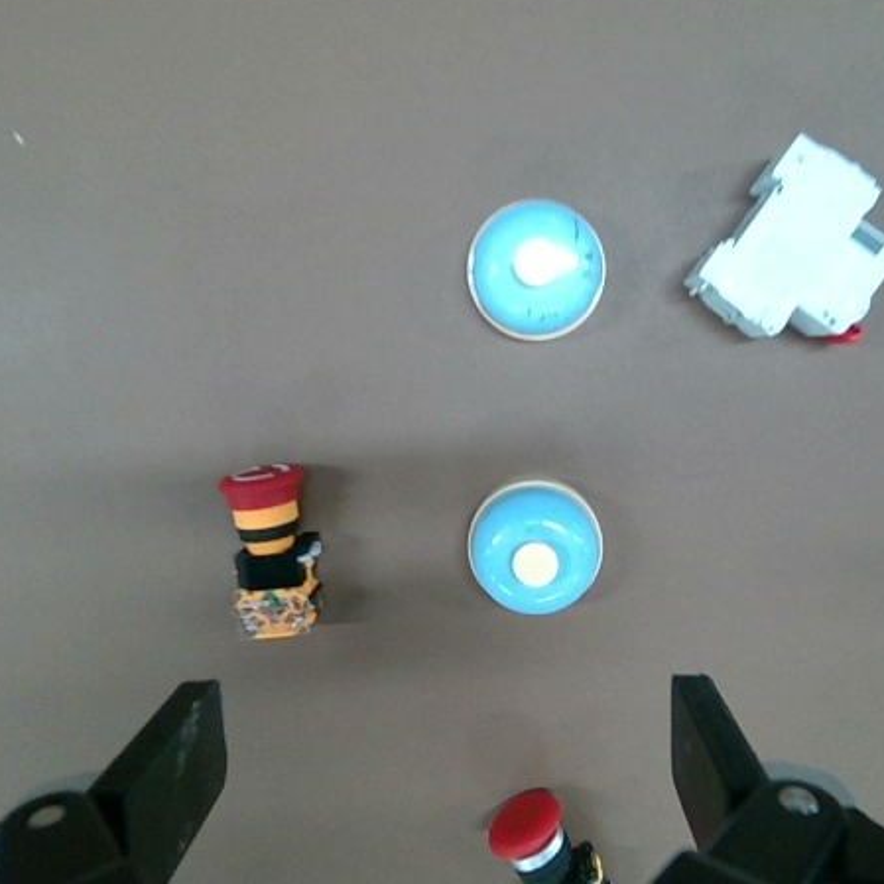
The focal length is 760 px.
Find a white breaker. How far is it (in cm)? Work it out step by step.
Location: (804, 264)
Opposite edges: (750, 213), (868, 297)
Apparent size = sqrt((868 - 750)^2 + (297 - 213)^2) = 145 px
True size: about 6.2 cm
Distance = focal length * true size / apparent size = 760 * 6.2 / 145 = 32.5 cm
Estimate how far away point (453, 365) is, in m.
0.37
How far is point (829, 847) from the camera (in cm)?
9.5
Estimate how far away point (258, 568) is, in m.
0.35
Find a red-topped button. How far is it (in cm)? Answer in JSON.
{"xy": [524, 825], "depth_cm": 35.7}
